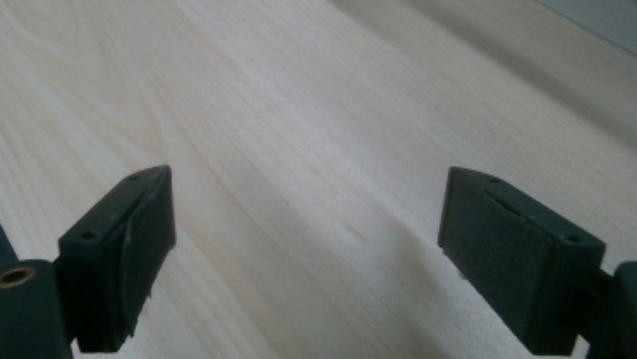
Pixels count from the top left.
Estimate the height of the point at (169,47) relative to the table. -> 0.0 centimetres
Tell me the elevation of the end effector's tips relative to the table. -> 2.0 centimetres
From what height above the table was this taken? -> 12.8 centimetres
